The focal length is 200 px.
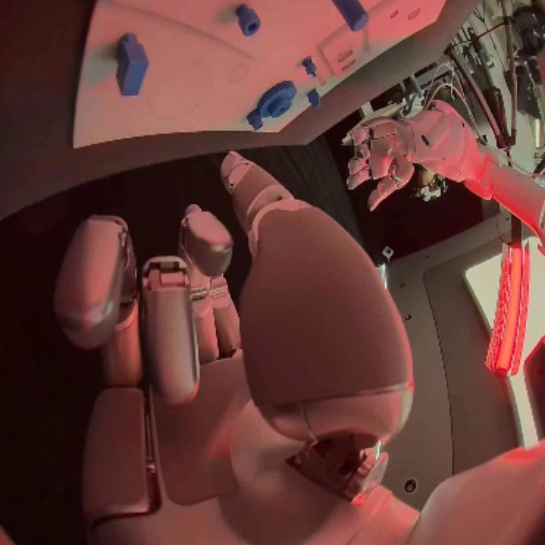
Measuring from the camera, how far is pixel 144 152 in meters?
0.180

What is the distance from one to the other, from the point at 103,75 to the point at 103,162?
0.100 metres

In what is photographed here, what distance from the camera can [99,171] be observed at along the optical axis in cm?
14.8

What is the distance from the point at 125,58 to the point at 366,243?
3044 mm

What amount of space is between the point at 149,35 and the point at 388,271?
121.41 inches

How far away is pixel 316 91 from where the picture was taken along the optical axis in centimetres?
28.0

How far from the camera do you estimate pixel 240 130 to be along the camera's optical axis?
0.926 ft

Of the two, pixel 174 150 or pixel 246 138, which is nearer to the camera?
pixel 174 150

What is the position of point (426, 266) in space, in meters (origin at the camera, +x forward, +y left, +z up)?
(2.162, -2.001, 0.000)

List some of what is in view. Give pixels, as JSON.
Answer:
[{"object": "board", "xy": [197, 5]}]

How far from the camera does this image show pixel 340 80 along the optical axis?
0.289 meters

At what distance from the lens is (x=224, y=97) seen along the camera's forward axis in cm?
18.0

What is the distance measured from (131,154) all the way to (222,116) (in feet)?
0.397

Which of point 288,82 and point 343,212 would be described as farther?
point 343,212

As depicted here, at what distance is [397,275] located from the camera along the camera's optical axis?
2.422 metres

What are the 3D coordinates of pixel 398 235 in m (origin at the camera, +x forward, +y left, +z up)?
(2.536, -1.828, 0.370)

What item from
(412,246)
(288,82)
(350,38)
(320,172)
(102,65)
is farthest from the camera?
(412,246)

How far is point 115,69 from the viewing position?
0.071 m
